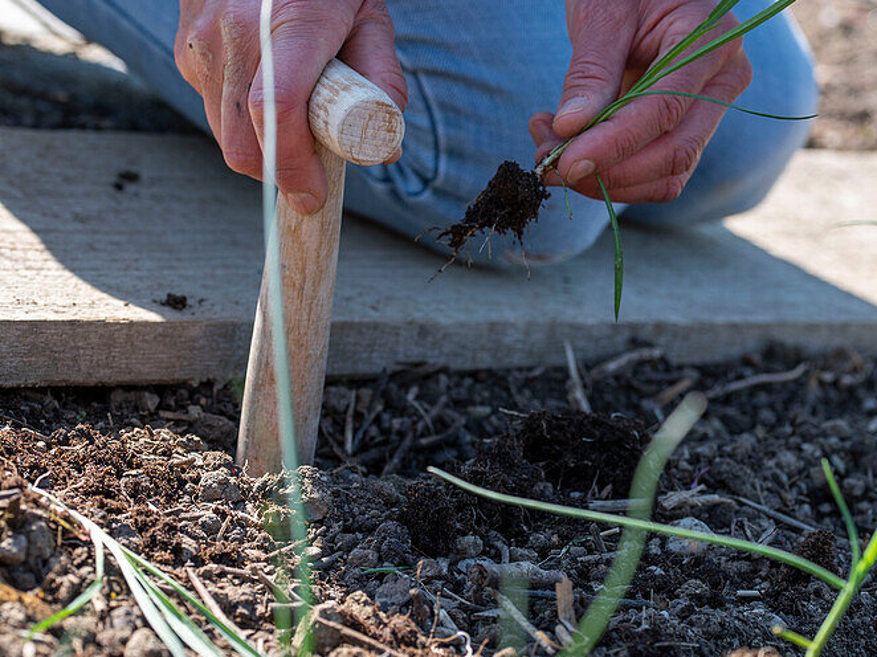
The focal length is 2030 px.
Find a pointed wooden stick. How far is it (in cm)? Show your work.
Pixel: (313, 268)
Endpoints: (260, 474), (359, 76)
Size in the image = sqrt((359 - 260)^2 + (474 - 76)^2) = 410 px
True size: about 17.9 cm
Distance = focal length * true size / size in the image = 2030 * 17.9 / 410 = 88.6 cm
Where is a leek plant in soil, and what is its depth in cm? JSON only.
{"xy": [704, 40], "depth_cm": 95.9}
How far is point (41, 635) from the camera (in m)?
0.777
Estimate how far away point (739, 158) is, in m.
1.243
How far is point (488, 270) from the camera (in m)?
1.161
